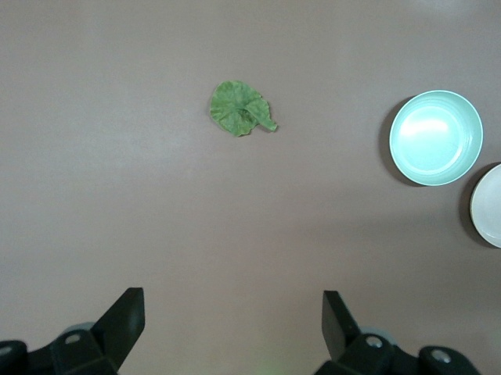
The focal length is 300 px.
Which way does the pale mint-green plate at (437,133) travel if it's shoved outward, away from the photo's middle, right or left?
right
If an object sitting exactly at the photo's centre swapped places with the pale mint-green plate at (437,133), which way would that object move, right or left?
right
